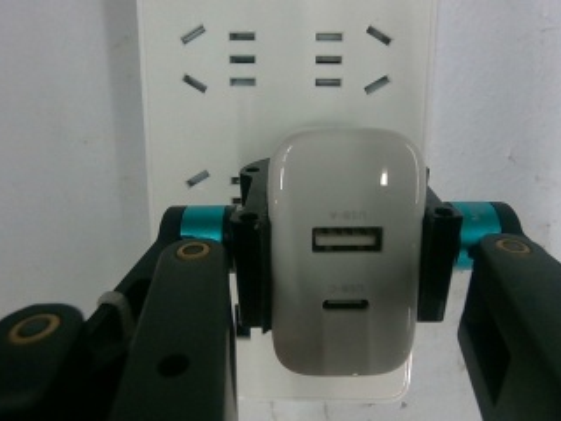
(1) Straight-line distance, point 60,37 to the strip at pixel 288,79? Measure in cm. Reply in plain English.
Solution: approx 9.3 centimetres
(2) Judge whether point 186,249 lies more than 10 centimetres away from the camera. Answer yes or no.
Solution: No.
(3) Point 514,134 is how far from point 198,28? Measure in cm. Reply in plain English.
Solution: Looks like 11.6 centimetres.
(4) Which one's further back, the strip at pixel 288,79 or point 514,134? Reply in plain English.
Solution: Point 514,134.
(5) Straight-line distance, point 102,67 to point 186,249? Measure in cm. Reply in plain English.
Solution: Best guess: 10.9 centimetres.
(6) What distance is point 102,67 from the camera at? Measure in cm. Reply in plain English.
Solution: It's about 14.5 centimetres away.
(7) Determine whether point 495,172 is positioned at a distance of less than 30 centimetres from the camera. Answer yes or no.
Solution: Yes.
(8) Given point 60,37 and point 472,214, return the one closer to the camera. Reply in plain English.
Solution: The nearer one is point 472,214.
